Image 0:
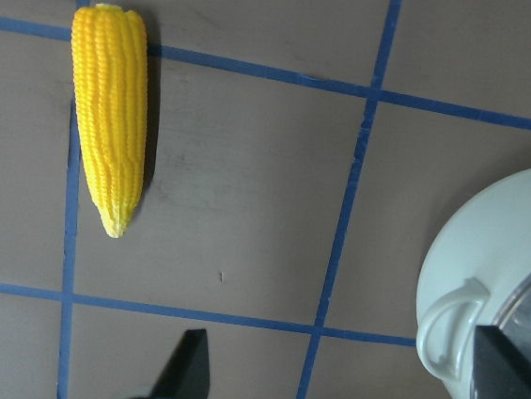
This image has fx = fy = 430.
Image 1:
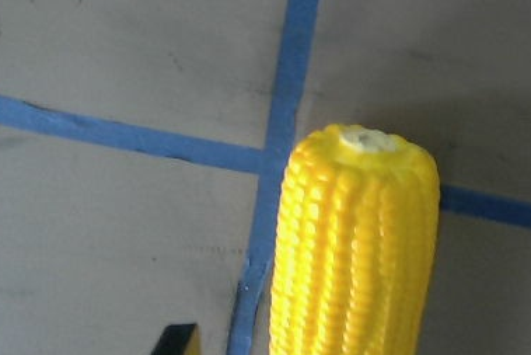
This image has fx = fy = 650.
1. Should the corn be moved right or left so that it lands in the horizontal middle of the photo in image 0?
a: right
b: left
a
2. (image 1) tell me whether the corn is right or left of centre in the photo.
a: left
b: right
b
